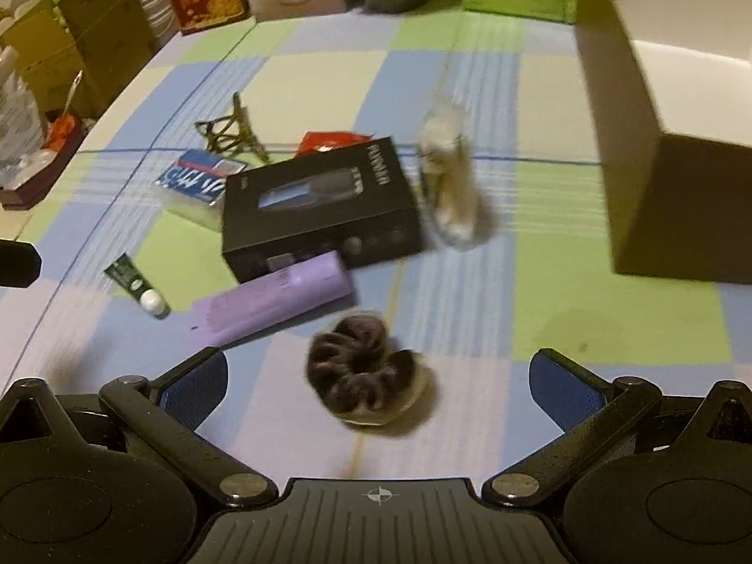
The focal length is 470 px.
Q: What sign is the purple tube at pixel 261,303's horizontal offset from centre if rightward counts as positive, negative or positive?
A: negative
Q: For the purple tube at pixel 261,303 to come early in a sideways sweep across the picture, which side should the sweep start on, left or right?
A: left
